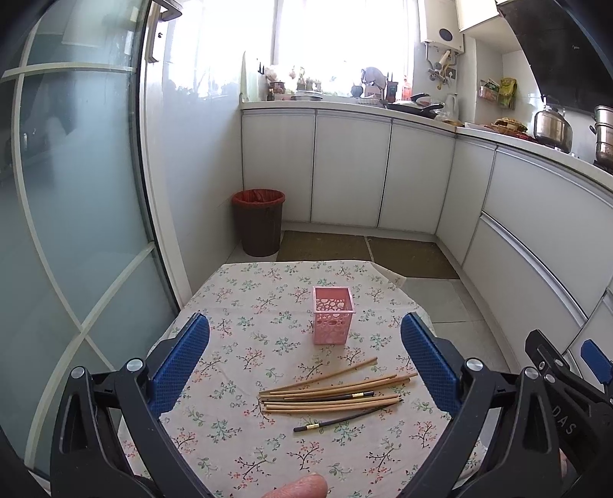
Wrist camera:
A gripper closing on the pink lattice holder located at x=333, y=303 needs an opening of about 7.2 cm.
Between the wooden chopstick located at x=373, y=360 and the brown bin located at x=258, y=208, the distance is 84.6 cm.
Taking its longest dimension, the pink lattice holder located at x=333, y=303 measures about 12.0 cm.
